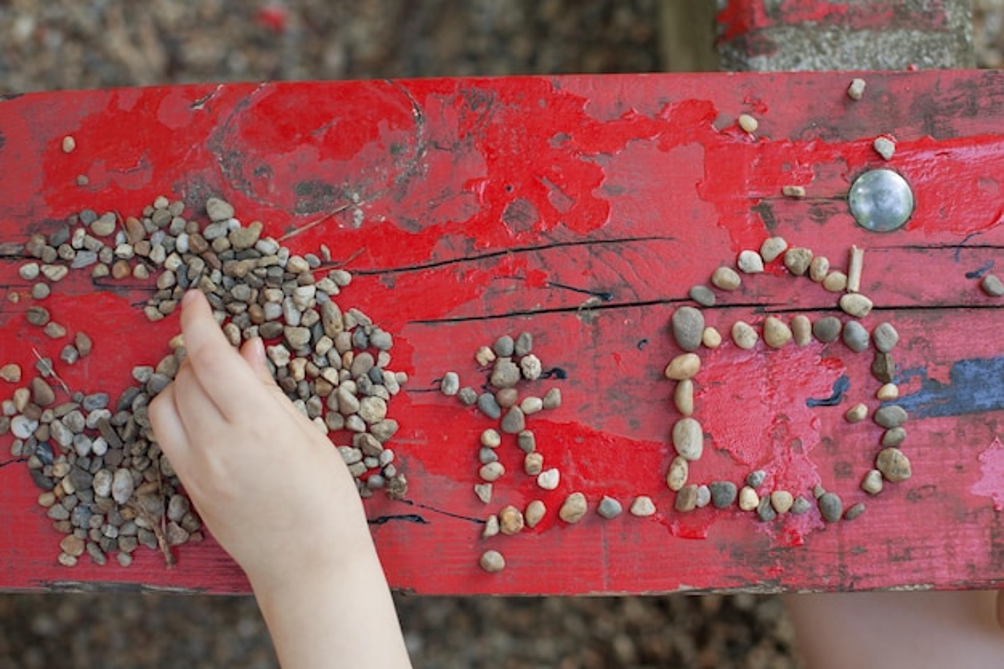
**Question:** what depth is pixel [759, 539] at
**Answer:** roughly 67.0 cm

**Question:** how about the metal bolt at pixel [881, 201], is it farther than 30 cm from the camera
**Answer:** yep

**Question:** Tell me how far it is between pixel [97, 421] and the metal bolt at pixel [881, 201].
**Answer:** roughly 39.6 cm

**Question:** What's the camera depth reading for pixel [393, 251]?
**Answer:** roughly 67.4 cm

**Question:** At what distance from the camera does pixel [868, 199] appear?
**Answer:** roughly 67.1 cm

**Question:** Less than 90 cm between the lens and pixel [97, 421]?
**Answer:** yep

